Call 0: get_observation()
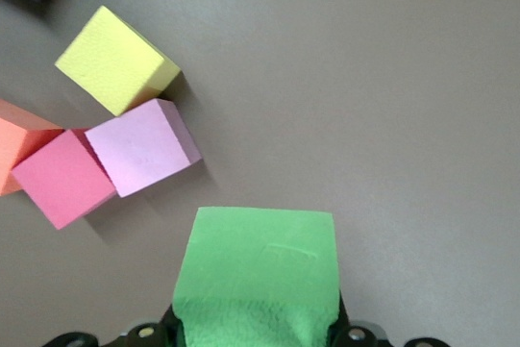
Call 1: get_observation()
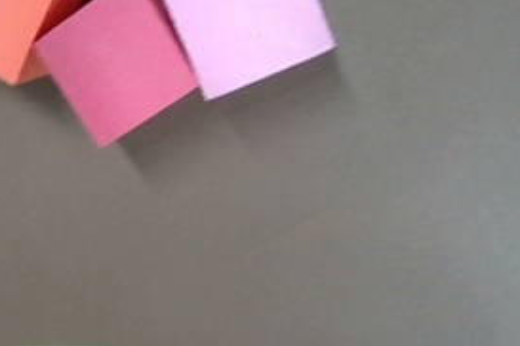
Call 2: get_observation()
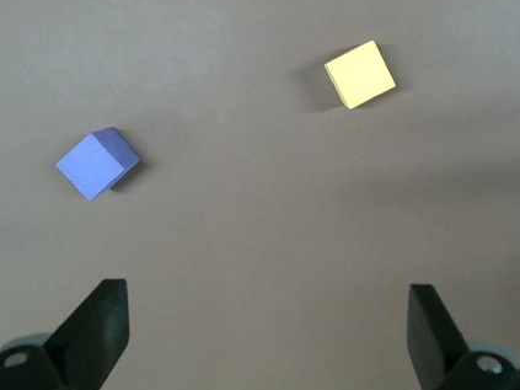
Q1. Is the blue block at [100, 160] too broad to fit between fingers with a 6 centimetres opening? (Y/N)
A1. Y

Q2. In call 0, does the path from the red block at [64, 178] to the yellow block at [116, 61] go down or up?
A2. up

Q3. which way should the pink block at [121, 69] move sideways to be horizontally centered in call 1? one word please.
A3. right

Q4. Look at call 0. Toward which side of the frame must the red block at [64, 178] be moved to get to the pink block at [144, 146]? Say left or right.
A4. right

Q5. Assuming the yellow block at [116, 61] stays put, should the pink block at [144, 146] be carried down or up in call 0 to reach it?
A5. up

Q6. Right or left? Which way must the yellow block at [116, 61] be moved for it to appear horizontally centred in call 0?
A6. right

